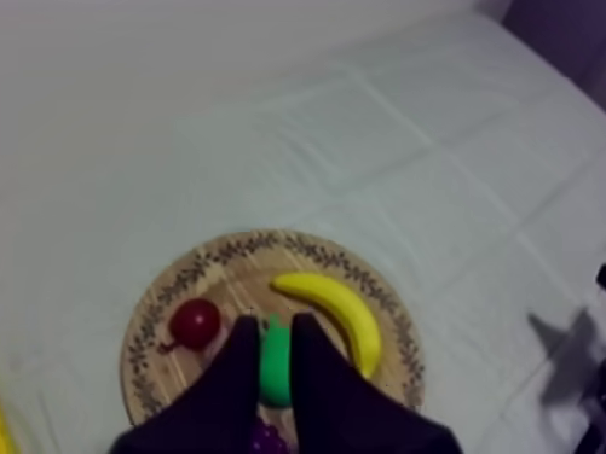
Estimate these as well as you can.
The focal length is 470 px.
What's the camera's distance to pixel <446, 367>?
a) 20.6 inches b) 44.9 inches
a
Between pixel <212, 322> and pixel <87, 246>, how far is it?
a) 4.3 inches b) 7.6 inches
b
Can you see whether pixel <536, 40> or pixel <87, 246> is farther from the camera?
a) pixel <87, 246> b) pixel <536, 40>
b
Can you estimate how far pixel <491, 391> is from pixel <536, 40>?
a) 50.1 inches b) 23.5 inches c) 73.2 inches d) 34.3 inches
a
